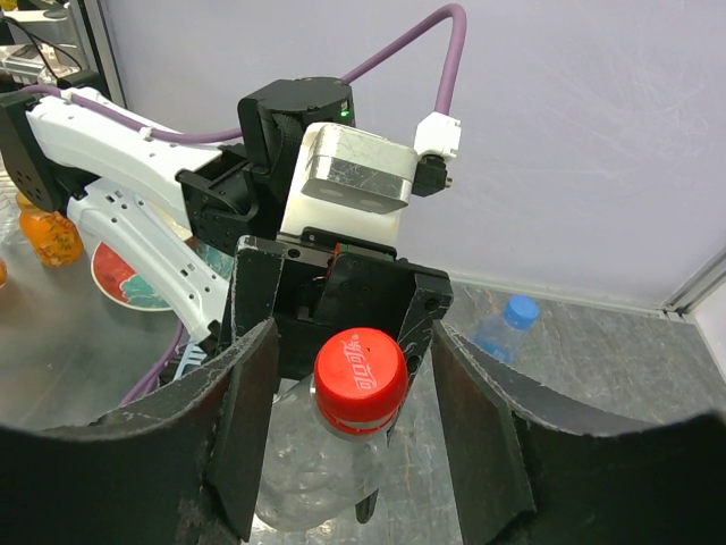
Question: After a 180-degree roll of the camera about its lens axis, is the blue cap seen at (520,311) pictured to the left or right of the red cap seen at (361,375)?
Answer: left

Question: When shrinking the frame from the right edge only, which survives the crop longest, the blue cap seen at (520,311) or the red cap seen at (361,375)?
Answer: the red cap

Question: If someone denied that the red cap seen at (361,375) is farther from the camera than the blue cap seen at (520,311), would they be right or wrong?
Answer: right

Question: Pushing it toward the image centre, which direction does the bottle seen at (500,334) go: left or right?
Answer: left

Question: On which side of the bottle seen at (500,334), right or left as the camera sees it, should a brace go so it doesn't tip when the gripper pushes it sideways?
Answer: right

